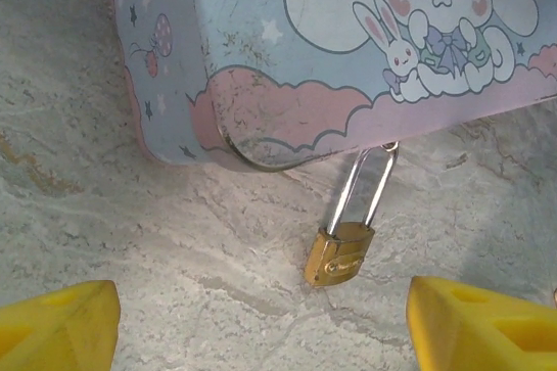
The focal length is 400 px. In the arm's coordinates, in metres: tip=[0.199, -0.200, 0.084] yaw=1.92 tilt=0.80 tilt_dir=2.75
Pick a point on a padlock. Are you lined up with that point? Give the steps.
Padlock: at (339, 246)
Spot straight below the gripper: (149, 255)
Gap right in the picture ≈ 0.076 m
Gap up in the picture ≈ 0.000 m
Picture right, in the arm's axes = (cos(yaw), sin(yaw)) = (cos(1.92), sin(1.92)) = (-0.342, 0.940)
Picture up, in the arm's axes = (-sin(yaw), cos(yaw)) = (-0.940, -0.342)
Move = gap right × picture right + gap up × picture up = 0.076 × (-0.342, 0.940) + 0.000 × (-0.940, -0.342) = (-0.026, 0.071) m
New position = tip + move = (0.199, -0.200) + (-0.026, 0.071) = (0.173, -0.129) m
Distance to move = √((-0.026)² + 0.071²) = 0.076 m
Lined up (within 0.02 m)? 0.076 ≥ 0.02, so no
